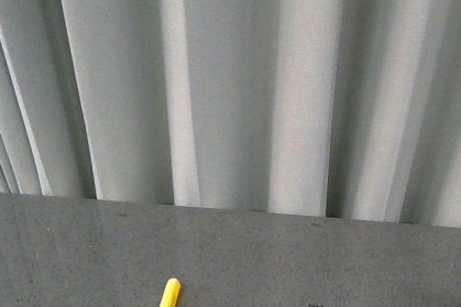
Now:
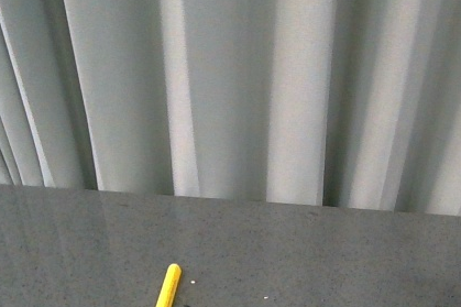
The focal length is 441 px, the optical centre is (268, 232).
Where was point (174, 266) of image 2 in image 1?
[173, 281]
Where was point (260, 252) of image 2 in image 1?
[261, 266]
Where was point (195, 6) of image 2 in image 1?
[196, 13]
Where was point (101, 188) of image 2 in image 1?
[100, 197]
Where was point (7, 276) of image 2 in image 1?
[1, 290]
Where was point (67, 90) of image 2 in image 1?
[66, 98]
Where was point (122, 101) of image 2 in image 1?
[122, 110]
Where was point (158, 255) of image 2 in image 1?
[157, 269]
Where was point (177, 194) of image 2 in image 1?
[177, 204]
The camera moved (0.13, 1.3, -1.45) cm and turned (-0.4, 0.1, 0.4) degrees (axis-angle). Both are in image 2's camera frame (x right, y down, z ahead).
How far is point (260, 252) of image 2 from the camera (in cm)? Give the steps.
Match in image 1: (261, 266)
Lens distortion: small
Without the rotation = (261, 266) rotated by (0.4, -0.1, -0.4) degrees = (260, 263)
Disparity in y = 263 - 252 = 11 px
Pixels from centre = 263 - 232 = 31 px
Depth = (focal length * move down - pixels from centre * move ahead) / disparity = (441 * 1.3 - 31 * (-1.45)) / 11 = (573.3 - (-44.95)) / 11 = 618.25 / 11 = 56.2 cm
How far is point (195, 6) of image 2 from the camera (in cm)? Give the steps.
Match in image 1: (196, 13)
Lens distortion: small
Without the rotation = (196, 13) rotated by (0.4, -0.1, -0.4) degrees = (193, 10)
Disparity in y = 10 - 6 = 4 px, too small to triangulate
Depth by eye ~ 53.1 cm
